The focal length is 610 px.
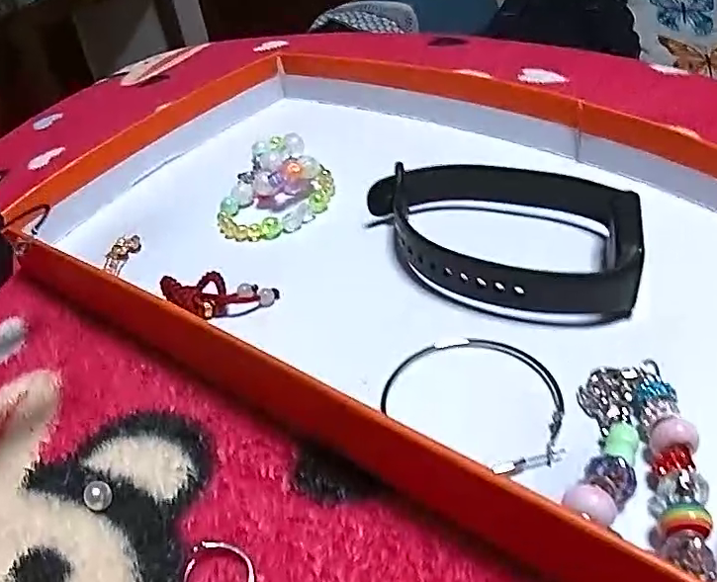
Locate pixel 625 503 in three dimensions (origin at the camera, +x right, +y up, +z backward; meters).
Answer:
(0.064, -0.047, -0.128)

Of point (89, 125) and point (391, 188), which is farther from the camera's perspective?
point (89, 125)

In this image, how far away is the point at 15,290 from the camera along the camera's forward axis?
25.1 cm

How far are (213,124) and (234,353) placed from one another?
21.3cm

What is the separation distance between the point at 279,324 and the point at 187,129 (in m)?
0.17

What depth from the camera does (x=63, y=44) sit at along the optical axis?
266.4 cm

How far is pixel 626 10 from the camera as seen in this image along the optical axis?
1289 mm

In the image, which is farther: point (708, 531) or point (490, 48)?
point (490, 48)

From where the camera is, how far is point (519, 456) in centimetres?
14.3

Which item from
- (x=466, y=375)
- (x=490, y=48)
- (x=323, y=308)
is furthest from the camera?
(x=490, y=48)

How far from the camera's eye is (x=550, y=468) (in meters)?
0.14

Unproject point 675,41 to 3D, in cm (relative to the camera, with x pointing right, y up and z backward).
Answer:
(78.0, 70.3, -132.7)

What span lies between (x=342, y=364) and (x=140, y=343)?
0.241 ft

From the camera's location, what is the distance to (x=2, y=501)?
0.499 ft

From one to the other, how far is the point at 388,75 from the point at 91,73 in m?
3.09

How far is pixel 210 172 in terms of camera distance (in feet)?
0.96

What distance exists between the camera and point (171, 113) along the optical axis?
0.30m
